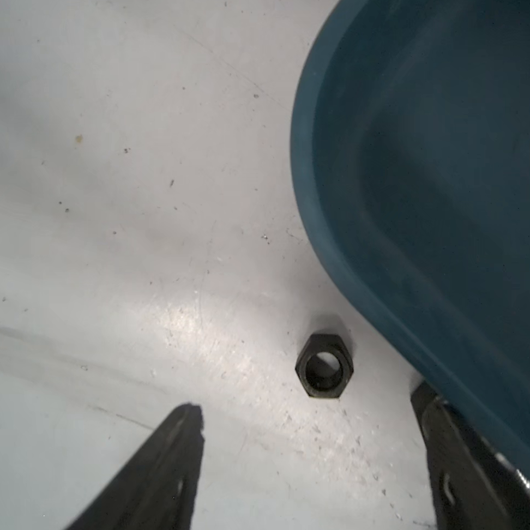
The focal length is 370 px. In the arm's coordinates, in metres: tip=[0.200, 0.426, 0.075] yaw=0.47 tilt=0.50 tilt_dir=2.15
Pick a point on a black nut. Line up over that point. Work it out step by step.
Black nut: at (326, 363)
Where the gripper would land: (324, 358)
Error right in the picture: about 0.001 m
Error up in the picture: about -0.004 m
Picture right, in the arm's axes = (cos(yaw), sin(yaw)) = (cos(0.47), sin(0.47)) = (0.892, 0.453)
Picture up, in the arm's axes = (-sin(yaw), cos(yaw)) = (-0.453, 0.892)
Move = error right * picture right + error up * picture up = 0.001 * (0.892, 0.453) + (-0.004) * (-0.453, 0.892) = (0.003, -0.003) m
New position = tip + move = (0.200, 0.426) + (0.003, -0.003) = (0.203, 0.423) m
Distance to move = sqrt(0.003^2 + (-0.003)^2) = 0.004 m
Lined up already (within 0.02 m)? 0.004 < 0.02, so yes
